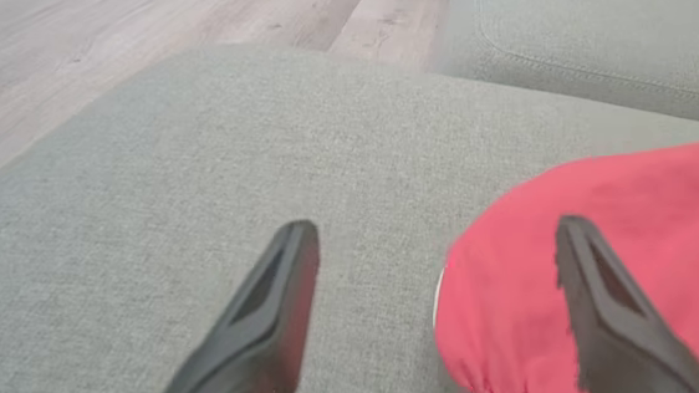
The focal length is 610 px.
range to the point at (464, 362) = 21.0 cm.
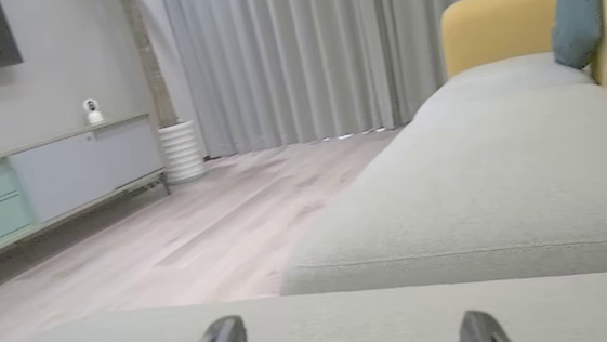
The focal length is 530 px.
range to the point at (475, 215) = 64.3 cm.
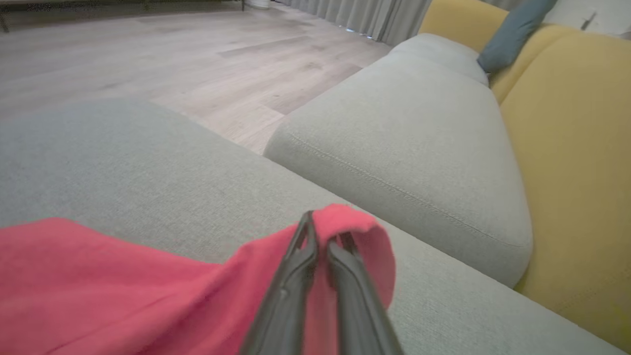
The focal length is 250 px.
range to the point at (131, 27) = 166.1 cm.
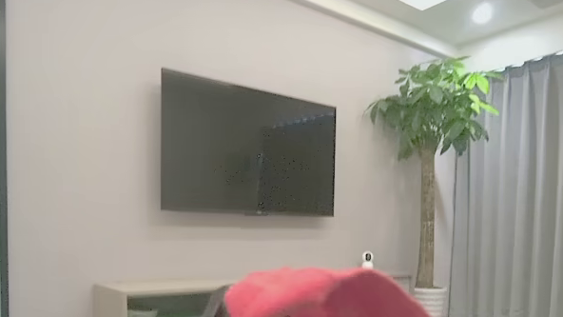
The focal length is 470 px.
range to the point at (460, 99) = 349.0 cm.
